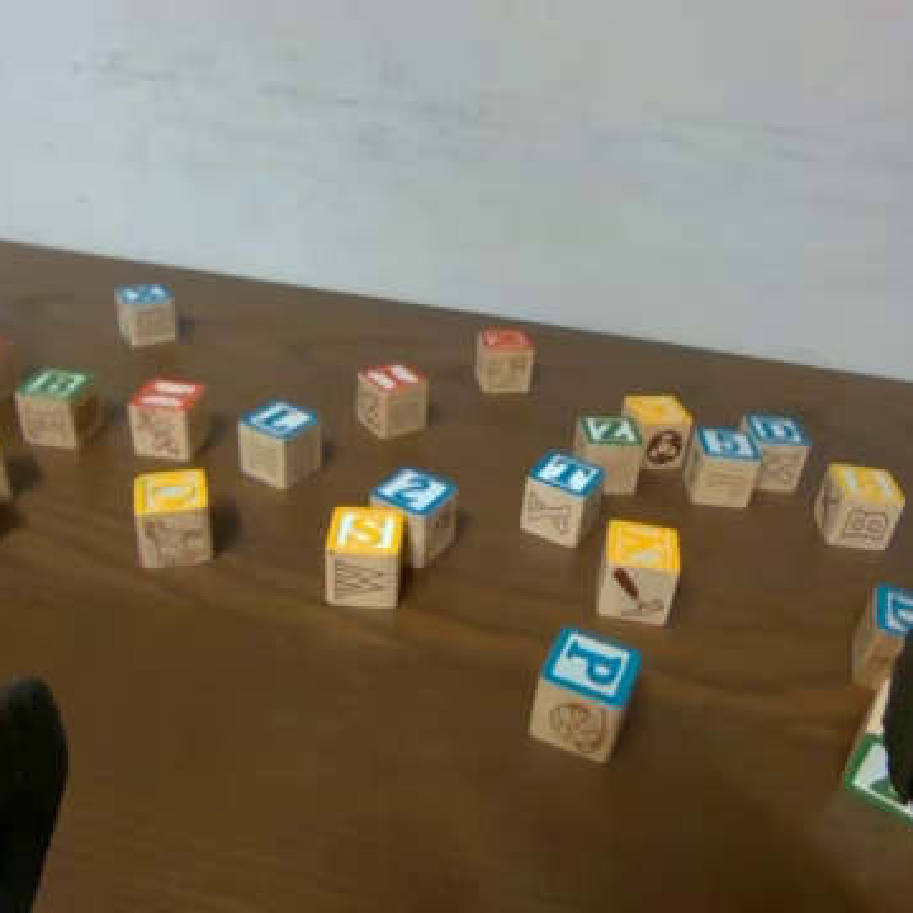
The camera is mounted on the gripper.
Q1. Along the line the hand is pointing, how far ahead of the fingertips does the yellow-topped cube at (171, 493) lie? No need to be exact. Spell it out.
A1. two hundred forty-two millimetres

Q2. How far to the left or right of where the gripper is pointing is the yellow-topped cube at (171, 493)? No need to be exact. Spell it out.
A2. one hundred thirty-one millimetres left

